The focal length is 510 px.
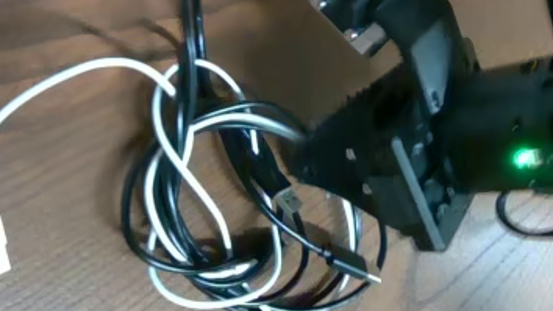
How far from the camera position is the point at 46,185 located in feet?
0.741

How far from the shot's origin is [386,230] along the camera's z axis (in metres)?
0.352

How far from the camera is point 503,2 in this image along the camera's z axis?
0.490 meters

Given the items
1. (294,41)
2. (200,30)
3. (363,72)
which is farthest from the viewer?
(363,72)

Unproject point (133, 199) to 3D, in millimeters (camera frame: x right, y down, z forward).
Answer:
(-69, 21, 248)

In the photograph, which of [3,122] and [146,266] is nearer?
[3,122]

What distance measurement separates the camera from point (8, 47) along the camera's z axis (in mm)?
224

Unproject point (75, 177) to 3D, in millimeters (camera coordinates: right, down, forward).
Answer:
(-91, 10, 234)

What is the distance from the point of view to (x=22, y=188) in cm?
22.0

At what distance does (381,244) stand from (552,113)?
0.177m

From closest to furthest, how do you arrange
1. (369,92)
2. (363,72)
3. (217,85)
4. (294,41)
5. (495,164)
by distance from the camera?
(495,164), (369,92), (217,85), (294,41), (363,72)

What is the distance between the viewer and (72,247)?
22.9 cm

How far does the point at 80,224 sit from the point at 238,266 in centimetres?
8.2

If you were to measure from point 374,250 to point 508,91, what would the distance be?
17.1 centimetres

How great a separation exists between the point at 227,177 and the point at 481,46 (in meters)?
0.298

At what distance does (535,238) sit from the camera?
473mm

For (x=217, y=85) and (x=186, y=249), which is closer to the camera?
(x=186, y=249)

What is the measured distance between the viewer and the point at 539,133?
0.191 metres

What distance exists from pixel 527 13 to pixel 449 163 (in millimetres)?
380

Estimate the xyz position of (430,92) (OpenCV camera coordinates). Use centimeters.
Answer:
(6.5, -2.6, 21.3)

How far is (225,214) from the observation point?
277mm

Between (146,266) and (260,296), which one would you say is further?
(260,296)

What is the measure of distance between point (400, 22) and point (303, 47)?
4.98 inches
